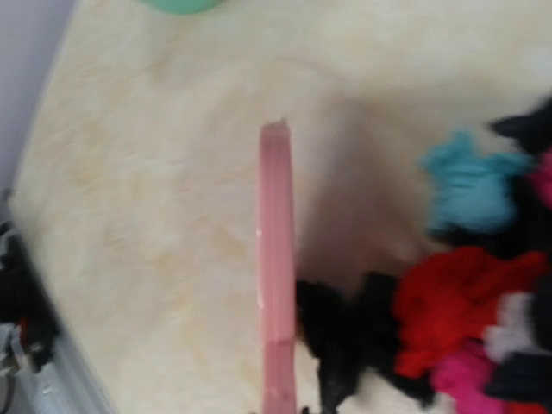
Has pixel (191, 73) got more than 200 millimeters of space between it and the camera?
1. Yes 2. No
1. Yes
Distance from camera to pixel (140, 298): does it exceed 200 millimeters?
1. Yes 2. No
1. Yes
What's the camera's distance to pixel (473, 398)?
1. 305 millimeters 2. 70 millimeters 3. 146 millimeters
3. 146 millimeters
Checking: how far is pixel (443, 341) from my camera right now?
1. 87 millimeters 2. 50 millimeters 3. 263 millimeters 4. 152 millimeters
4. 152 millimeters
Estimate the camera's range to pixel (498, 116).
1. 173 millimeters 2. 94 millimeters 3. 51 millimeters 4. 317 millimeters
1. 173 millimeters
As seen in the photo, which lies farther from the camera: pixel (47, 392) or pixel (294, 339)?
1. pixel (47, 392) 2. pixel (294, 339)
1. pixel (47, 392)
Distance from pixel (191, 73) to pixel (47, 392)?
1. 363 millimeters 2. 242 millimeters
1. 363 millimeters
